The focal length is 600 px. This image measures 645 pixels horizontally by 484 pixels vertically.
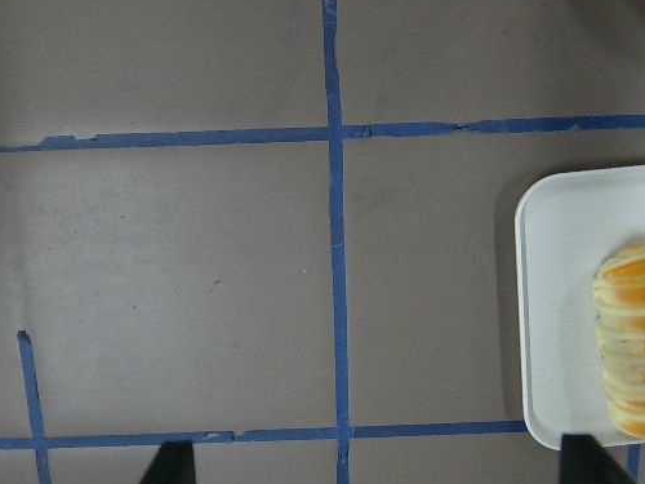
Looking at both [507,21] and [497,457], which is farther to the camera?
[497,457]

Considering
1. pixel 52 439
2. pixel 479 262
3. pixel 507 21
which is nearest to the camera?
pixel 507 21

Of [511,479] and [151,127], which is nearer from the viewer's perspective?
[151,127]

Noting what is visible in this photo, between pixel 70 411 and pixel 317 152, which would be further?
pixel 70 411

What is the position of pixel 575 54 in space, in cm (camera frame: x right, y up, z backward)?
(18.1, 13.3, -42.4)

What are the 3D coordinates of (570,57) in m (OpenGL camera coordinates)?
(0.177, 0.132, -0.424)

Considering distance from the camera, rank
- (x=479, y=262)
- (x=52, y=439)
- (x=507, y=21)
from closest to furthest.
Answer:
(x=507, y=21) < (x=479, y=262) < (x=52, y=439)

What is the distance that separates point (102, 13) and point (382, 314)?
29.8cm

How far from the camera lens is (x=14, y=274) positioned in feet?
1.508

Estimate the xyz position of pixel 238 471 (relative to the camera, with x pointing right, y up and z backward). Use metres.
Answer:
(-0.069, -0.188, -0.493)

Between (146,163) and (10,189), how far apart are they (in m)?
0.103

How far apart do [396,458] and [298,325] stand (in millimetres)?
138

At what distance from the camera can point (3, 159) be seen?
0.441 meters

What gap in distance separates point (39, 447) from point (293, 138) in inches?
12.75

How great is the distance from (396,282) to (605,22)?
23.8 centimetres

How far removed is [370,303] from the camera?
1.520ft

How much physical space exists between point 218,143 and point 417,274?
178mm

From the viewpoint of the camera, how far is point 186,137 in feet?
1.434

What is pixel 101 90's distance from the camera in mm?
430

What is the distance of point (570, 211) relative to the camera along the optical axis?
1.461 ft

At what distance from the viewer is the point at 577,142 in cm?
43.7

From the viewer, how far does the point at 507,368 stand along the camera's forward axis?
47.4 cm

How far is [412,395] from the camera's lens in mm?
479
